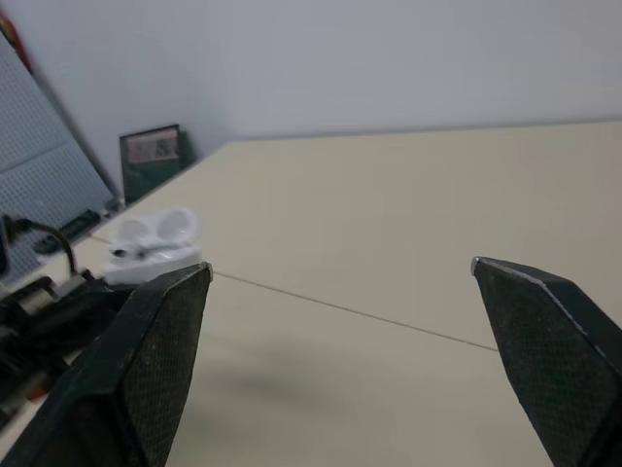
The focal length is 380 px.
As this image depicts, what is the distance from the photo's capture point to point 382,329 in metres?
0.308

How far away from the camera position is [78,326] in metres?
0.177

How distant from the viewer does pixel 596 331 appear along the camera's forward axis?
62mm

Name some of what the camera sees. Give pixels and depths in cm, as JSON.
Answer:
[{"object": "case", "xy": [152, 249], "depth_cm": 18.5}]

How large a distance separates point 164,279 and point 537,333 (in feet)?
0.259

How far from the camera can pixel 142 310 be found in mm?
69

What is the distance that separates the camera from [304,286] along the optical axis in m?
0.382

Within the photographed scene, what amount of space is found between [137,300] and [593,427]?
8.3 centimetres

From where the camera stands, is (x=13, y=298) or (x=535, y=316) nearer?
(x=535, y=316)

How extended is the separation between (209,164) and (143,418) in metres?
0.787

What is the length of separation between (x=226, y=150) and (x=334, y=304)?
1.961 feet

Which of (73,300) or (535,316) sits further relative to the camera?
(73,300)

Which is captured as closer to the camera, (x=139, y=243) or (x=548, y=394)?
(x=548, y=394)

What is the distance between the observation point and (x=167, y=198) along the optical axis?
2.377ft

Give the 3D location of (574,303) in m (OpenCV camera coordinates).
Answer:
(0.049, 0.013, 0.068)

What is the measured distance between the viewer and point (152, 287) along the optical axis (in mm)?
78

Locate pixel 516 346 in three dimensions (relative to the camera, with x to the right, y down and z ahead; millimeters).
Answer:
(45, 25, 81)

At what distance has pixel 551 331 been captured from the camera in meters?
0.070
